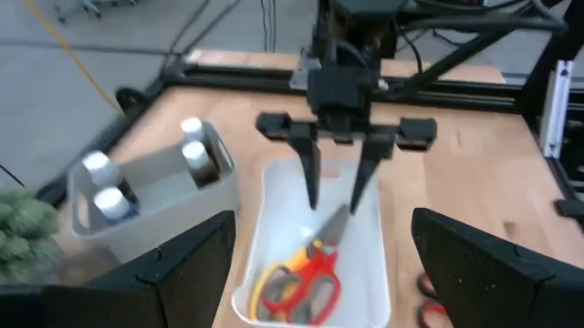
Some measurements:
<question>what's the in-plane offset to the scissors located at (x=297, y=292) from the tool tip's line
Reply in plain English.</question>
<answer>I'd say 0.01 meters left and 0.17 meters down.</answer>
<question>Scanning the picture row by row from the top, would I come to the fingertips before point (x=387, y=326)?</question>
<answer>Yes.</answer>
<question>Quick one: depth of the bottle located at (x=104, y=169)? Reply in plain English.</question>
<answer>Approximately 0.36 meters.</answer>
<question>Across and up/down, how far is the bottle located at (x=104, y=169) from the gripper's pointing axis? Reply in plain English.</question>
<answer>Move the gripper 0.25 meters left and 0.07 meters down.</answer>
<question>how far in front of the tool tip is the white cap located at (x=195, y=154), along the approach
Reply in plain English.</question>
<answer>0.25 meters ahead.</answer>
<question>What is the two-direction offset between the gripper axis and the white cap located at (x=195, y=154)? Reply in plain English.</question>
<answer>Go 0.13 meters left and 0.05 meters down.</answer>
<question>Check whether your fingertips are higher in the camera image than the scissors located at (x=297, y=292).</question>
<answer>Yes.</answer>
